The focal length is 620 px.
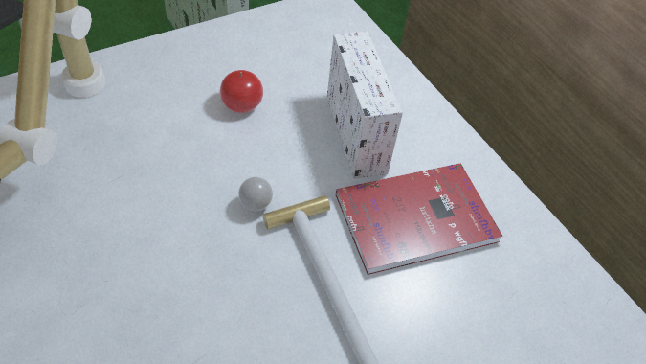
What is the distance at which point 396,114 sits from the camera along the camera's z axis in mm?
987

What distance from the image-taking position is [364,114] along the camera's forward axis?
0.977 m

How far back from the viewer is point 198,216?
1.026 m

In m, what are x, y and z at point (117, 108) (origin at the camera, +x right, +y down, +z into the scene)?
(-0.387, -0.138, 1.162)

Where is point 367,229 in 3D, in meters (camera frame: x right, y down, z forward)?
(0.074, 0.077, 1.010)

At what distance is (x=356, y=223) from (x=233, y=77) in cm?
35.9

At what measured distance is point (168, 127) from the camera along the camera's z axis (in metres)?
1.142

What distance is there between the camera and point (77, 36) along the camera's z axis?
1.069m

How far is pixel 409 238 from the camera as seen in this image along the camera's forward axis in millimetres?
1005

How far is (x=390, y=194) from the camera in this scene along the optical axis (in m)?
1.058

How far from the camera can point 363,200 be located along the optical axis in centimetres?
104.6

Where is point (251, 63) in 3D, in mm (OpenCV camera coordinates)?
(-147, -243, 1266)

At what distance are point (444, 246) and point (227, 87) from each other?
18.89 inches

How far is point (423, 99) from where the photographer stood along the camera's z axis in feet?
4.061

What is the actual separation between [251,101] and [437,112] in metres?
0.368

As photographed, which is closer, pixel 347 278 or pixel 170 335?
pixel 170 335

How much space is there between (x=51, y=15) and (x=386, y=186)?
60.2 centimetres

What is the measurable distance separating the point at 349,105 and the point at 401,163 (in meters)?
0.156

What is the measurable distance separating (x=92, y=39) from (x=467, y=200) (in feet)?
7.042
